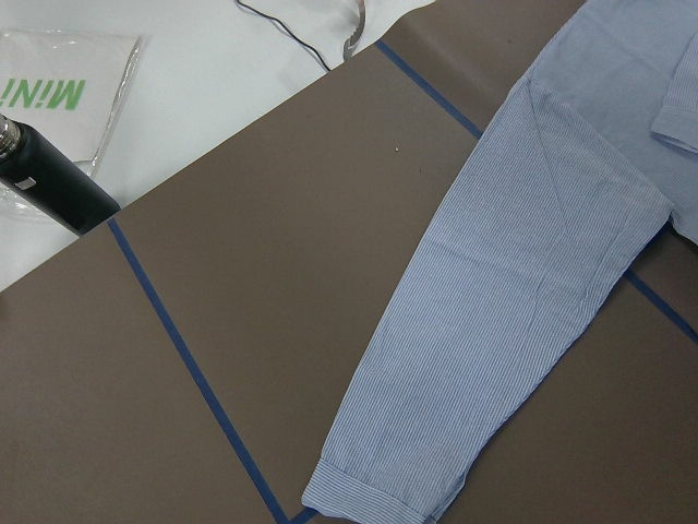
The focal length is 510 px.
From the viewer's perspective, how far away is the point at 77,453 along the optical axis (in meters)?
0.505

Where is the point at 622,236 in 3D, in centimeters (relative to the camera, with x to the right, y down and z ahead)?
(27.4, -2.9, 51.0)

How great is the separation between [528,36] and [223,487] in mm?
615

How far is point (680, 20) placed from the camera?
0.603 metres

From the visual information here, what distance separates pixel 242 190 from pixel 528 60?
1.238ft

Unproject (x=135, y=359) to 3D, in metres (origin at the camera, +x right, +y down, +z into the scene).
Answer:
(-0.225, 0.100, 0.535)

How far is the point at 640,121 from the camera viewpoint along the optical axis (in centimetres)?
55.9

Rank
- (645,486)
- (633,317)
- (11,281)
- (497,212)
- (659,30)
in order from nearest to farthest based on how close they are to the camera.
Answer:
(645,486) → (633,317) → (497,212) → (659,30) → (11,281)

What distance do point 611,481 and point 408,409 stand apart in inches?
7.13

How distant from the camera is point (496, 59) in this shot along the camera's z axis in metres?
0.620

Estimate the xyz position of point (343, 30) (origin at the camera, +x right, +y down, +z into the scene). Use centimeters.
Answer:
(-1.1, -37.6, 81.1)

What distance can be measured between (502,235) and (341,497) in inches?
11.83

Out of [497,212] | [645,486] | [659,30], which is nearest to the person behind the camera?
[645,486]

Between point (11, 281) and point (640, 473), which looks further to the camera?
point (11, 281)

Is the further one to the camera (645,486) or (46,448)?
(46,448)

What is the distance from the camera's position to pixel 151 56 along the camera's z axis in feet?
2.758

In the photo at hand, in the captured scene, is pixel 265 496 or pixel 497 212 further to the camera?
pixel 497 212

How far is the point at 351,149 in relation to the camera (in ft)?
1.965

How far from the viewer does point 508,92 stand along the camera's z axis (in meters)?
0.598

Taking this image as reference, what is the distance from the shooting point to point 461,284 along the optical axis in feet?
1.693

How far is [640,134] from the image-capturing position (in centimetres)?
55.3

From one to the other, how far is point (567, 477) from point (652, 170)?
1.074 feet

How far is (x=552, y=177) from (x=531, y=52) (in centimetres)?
17.7
